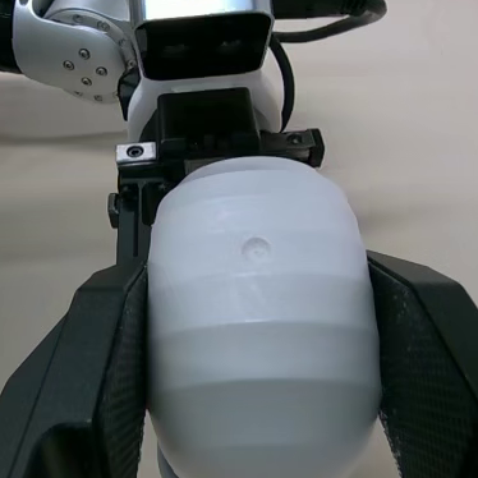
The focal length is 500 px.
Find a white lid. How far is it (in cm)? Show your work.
Pixel: (256, 312)
Endpoints: (149, 341), (377, 328)
Size in the image = √((377 − 149)² + (341 − 328)²) = 228 px
Physical size ≈ 3.8 cm
Depth = focal length × physical size ÷ size in the image = 500 × 3.8 ÷ 228 = 8.3 cm
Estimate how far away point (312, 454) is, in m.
0.076
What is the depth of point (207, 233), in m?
0.086
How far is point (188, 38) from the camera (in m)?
0.142
